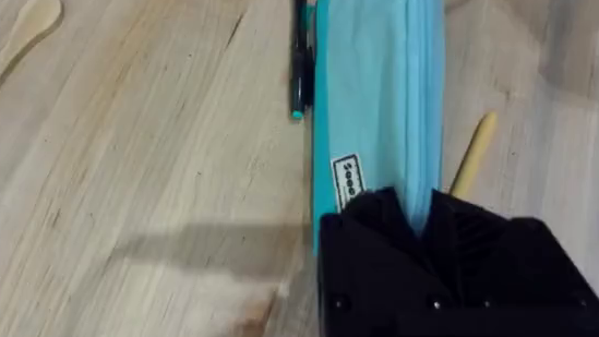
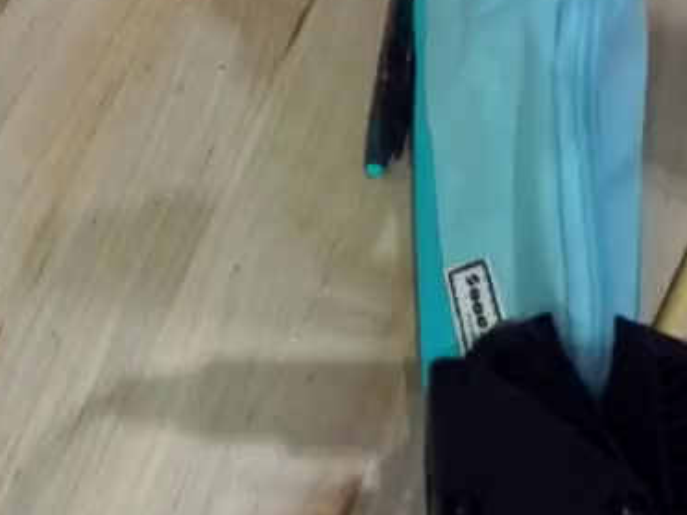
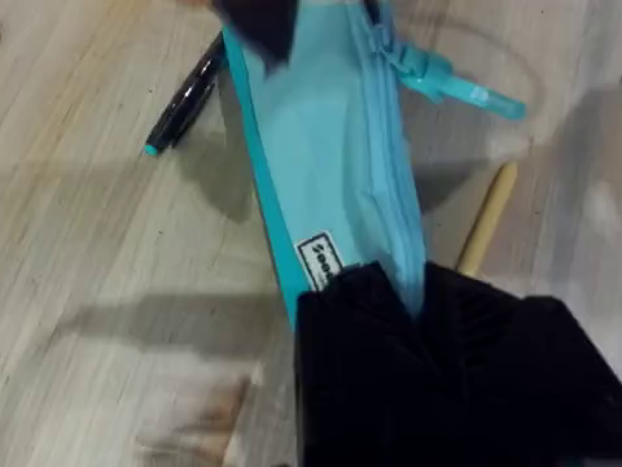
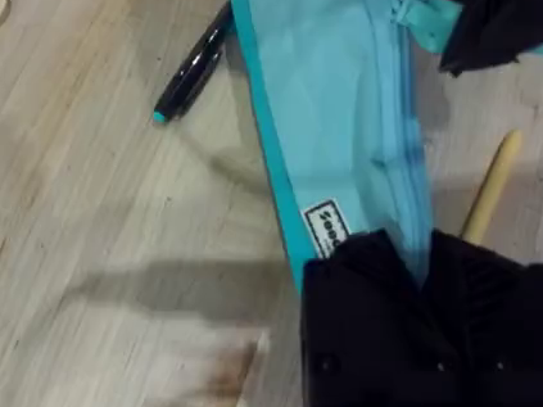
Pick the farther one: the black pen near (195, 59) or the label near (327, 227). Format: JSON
{"answer": "black pen"}
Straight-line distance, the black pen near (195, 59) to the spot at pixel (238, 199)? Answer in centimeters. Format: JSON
{"answer_cm": 8.8}
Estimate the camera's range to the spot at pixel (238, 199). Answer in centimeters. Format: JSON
{"answer_cm": 26.8}
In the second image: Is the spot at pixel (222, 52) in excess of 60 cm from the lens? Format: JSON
{"answer": false}
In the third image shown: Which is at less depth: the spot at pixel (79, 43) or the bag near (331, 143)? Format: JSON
{"answer": "bag near (331, 143)"}
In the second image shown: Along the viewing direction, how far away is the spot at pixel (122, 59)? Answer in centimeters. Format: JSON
{"answer_cm": 29.5}
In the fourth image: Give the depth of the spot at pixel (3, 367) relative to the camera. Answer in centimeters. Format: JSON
{"answer_cm": 24.2}
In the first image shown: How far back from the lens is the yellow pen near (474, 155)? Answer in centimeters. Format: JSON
{"answer_cm": 27.8}
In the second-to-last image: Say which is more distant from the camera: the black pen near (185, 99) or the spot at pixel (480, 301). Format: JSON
{"answer": "black pen near (185, 99)"}
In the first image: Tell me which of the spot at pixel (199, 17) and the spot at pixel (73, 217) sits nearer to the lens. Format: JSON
{"answer": "spot at pixel (73, 217)"}
